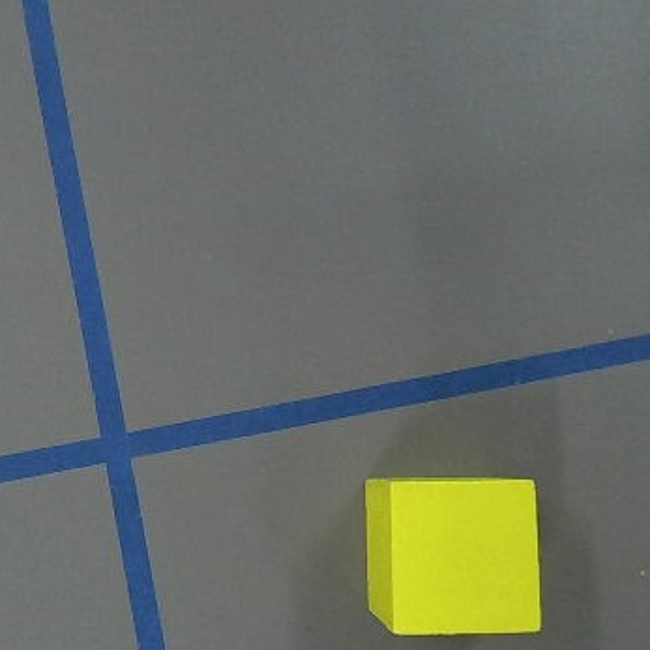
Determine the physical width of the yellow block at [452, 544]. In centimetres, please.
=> Maybe 6.0 cm.
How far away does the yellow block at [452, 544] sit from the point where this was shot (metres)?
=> Estimated at 0.289 m.
